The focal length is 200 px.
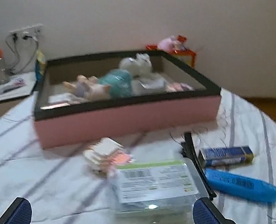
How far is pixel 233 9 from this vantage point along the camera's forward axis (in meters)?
1.426

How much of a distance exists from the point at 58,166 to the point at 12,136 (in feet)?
0.361

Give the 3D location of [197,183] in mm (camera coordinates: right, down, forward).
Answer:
(57, 63, 166)

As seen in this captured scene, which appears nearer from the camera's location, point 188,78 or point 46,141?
point 46,141

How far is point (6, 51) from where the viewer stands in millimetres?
1132

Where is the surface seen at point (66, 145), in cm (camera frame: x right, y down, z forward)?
(-9.4, 4.3, 24.5)

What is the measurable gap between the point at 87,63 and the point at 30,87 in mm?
829

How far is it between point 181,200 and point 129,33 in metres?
1.371

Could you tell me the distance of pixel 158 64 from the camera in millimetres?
472

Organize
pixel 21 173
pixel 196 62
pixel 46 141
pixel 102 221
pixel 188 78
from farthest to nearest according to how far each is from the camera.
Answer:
pixel 196 62, pixel 188 78, pixel 46 141, pixel 21 173, pixel 102 221

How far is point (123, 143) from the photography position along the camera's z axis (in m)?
0.255

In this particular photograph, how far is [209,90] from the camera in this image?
0.286m

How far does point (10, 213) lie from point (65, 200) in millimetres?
109

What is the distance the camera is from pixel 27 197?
167mm

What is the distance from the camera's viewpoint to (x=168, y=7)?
132.3cm

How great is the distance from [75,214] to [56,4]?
135.2 centimetres

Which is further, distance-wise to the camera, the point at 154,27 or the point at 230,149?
the point at 154,27

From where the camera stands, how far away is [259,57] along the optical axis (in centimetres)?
175.2

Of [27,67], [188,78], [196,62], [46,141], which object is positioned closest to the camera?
[46,141]

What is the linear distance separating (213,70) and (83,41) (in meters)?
1.146

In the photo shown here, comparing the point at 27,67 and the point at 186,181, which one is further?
the point at 27,67

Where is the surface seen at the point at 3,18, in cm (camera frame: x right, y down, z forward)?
(-88.8, -70.5, 101.9)

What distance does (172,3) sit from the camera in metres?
1.311
